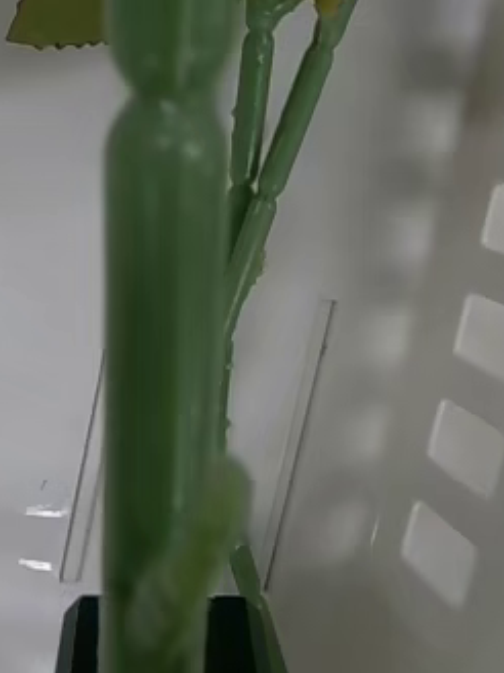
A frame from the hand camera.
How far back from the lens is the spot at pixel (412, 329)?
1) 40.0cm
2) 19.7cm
2
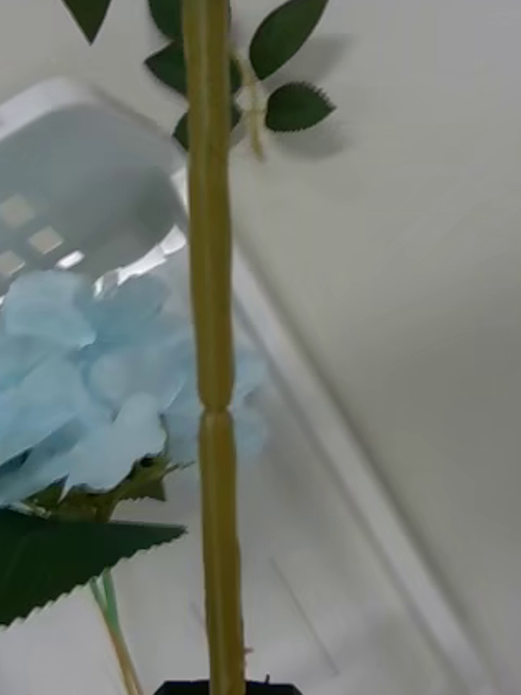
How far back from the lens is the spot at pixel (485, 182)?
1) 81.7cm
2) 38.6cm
2
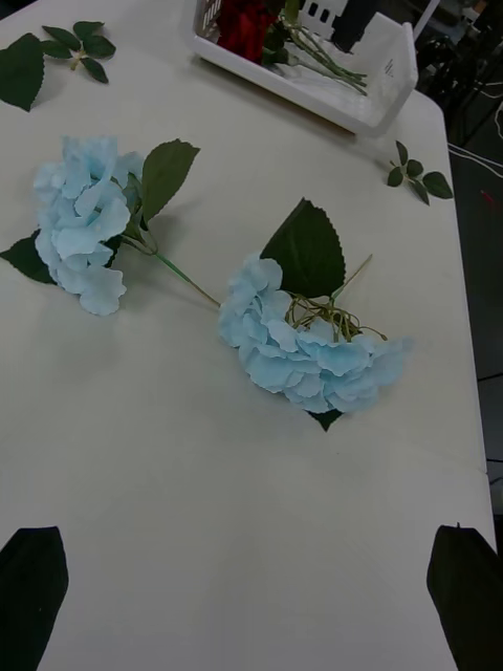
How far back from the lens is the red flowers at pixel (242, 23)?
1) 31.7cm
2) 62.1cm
2
